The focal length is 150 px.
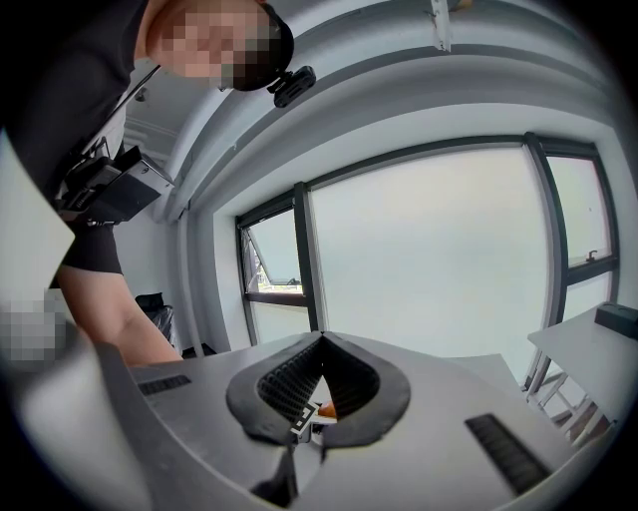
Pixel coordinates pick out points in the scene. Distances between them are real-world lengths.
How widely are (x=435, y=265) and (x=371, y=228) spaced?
0.435 m

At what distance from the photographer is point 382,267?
0.875 m

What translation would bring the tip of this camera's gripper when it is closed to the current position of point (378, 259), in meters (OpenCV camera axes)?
(0.354, -0.025, 0.778)

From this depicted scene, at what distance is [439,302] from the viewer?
718mm

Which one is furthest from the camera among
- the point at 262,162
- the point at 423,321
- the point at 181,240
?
the point at 181,240

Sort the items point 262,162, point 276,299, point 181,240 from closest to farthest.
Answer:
point 262,162, point 276,299, point 181,240

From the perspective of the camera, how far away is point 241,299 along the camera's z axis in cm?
141.9

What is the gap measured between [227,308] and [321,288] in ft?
3.206

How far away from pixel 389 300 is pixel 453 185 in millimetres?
782

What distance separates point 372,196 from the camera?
0.879 meters

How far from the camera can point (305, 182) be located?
1027mm

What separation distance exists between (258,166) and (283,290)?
46.38 inches

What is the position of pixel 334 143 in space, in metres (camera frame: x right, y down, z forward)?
(0.066, -0.564, 0.654)

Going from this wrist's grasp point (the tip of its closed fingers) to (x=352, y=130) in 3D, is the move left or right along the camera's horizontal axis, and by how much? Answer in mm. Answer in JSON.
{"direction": "right", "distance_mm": 151}

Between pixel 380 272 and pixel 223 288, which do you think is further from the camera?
pixel 223 288

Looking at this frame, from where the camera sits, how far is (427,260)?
2.453 ft

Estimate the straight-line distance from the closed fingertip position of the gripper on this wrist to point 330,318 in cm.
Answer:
105.0

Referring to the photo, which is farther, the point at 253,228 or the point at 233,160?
the point at 253,228

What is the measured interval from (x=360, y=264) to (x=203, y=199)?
66.43 inches

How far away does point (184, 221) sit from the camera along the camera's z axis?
4.603ft

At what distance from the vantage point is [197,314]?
1.562 metres

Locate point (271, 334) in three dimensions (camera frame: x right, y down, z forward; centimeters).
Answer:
(-50.6, 80.9, 139.2)

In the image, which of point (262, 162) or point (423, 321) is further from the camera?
point (262, 162)

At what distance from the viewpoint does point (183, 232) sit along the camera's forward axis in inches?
54.91

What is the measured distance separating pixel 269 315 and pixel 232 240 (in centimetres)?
85.3

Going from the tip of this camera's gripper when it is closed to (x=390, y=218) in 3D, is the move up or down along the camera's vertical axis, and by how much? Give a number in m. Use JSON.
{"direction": "up", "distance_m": 0.276}

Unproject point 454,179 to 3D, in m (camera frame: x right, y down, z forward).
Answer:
(0.752, -0.433, 0.635)
